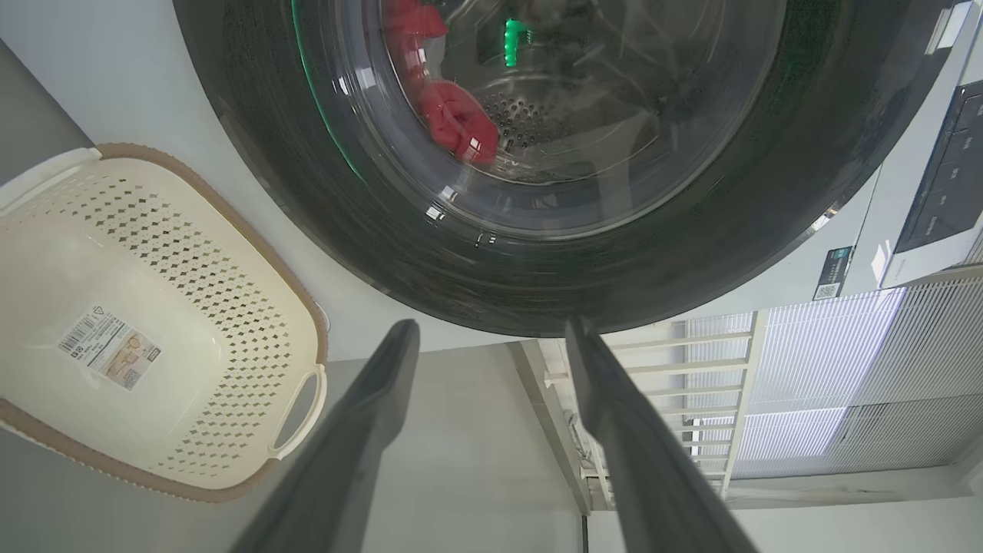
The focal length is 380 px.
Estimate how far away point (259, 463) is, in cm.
35.4
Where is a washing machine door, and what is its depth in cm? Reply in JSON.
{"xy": [537, 283], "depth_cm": 35.5}
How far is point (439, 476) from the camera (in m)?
0.923
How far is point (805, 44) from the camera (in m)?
0.241
